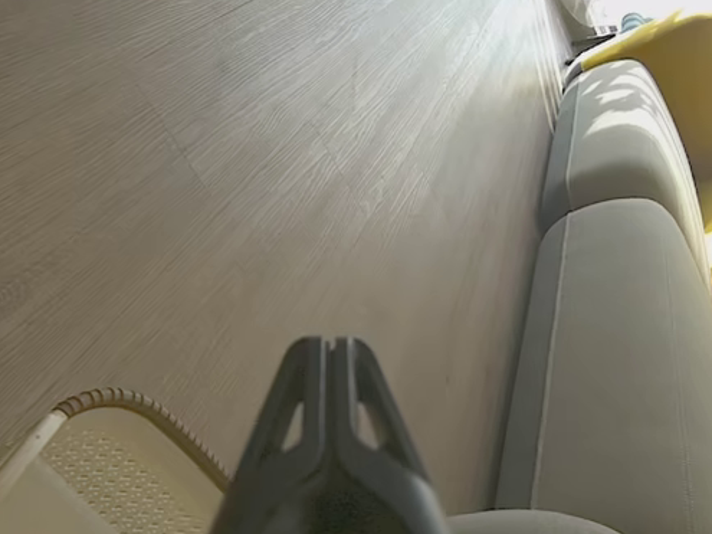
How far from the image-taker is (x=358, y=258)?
3.540 feet

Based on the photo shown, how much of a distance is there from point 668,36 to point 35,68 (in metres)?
2.785

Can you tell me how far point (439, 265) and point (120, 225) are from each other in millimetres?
754

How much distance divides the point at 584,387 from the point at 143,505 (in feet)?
3.023

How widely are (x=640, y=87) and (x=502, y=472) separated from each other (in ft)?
5.905

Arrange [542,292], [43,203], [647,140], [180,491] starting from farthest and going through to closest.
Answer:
[647,140] > [542,292] > [43,203] > [180,491]

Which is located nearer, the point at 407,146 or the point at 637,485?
the point at 637,485

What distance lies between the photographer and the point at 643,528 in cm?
94.5

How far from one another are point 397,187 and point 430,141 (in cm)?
26.4

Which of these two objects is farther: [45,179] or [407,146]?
[407,146]

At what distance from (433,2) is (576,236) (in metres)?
0.707

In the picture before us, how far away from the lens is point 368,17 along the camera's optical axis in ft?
4.639

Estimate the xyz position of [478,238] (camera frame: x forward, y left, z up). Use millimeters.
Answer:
(1566, -268, 64)

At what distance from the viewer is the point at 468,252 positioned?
148.0cm

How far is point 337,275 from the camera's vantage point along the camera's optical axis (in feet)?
3.313

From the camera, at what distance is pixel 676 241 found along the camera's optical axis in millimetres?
1641

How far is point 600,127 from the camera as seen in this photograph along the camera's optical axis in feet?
7.288

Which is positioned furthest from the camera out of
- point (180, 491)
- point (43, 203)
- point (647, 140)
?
point (647, 140)

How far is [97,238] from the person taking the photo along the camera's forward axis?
0.659m

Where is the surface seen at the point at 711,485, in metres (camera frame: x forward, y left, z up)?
(1.015, -0.514, -0.318)

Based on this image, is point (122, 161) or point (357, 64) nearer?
point (122, 161)

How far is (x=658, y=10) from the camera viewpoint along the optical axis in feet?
12.303

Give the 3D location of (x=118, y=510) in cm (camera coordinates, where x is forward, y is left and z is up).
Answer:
(49.7, 17.0, -17.4)
